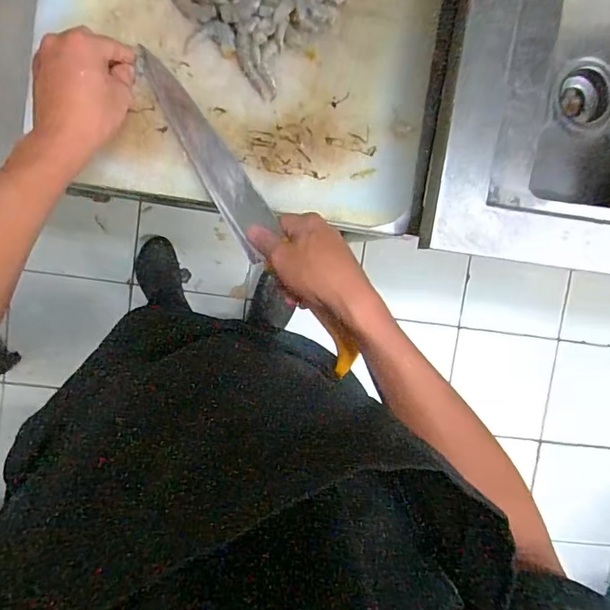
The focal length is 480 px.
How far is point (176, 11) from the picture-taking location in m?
0.49

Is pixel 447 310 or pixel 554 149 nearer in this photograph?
pixel 554 149

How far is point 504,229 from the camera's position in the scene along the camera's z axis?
18.73 inches

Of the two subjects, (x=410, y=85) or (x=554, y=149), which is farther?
(x=554, y=149)

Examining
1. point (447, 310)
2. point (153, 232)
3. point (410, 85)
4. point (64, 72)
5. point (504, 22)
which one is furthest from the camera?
point (447, 310)

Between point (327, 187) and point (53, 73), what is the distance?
263 millimetres

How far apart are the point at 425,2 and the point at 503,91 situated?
0.422ft

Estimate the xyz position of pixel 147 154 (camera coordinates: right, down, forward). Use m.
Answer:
(-0.161, -0.154, 0.490)

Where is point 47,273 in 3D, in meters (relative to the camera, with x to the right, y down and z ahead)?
(-0.687, -0.083, 1.277)

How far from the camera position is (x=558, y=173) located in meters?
0.90

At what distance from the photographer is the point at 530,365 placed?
1559 mm

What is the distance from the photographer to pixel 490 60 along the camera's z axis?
17.98 inches

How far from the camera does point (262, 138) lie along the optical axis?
19.74 inches

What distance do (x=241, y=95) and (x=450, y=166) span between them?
22.5cm

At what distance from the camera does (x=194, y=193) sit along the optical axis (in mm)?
498

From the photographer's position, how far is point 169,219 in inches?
50.40

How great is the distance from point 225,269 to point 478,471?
1046 mm

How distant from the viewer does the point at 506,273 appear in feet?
5.12

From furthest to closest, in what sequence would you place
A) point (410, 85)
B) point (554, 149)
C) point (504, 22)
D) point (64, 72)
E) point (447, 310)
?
1. point (447, 310)
2. point (554, 149)
3. point (410, 85)
4. point (504, 22)
5. point (64, 72)

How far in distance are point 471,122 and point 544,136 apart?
1.623 feet

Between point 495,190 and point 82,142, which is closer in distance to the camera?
point 82,142

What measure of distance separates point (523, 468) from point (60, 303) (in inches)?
59.87

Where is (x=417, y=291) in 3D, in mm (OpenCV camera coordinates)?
(390, -45, 1657)
